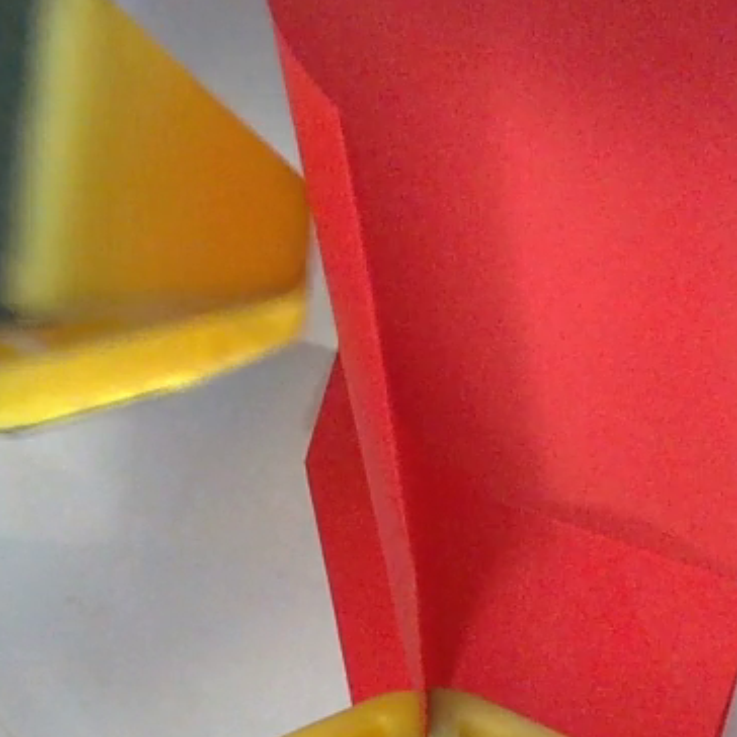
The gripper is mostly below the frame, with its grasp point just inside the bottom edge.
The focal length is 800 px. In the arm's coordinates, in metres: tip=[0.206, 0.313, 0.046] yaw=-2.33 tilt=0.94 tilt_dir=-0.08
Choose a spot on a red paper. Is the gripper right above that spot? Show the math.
Red paper: at (578, 171)
Where the gripper would land: (574, 711)
Gap right in the picture: about 0.005 m
Gap up in the picture: about 0.088 m
Picture right, in the arm's axes = (cos(yaw), sin(yaw)) = (cos(-2.33), sin(-2.33)) = (-0.688, -0.725)
Picture up, in the arm's axes = (-sin(yaw), cos(yaw)) = (0.725, -0.688)
Move = gap right * picture right + gap up * picture up = 0.005 * (-0.688, -0.725) + 0.088 * (0.725, -0.688) = (0.060, -0.064) m
Target = tip + move = (0.206, 0.313) + (0.060, -0.064) = (0.266, 0.249) m
Length of the move = sqrt(0.060^2 + (-0.064)^2) = 0.088 m
Lined up (within 0.02 m)? 0.088 >= 0.02, so no
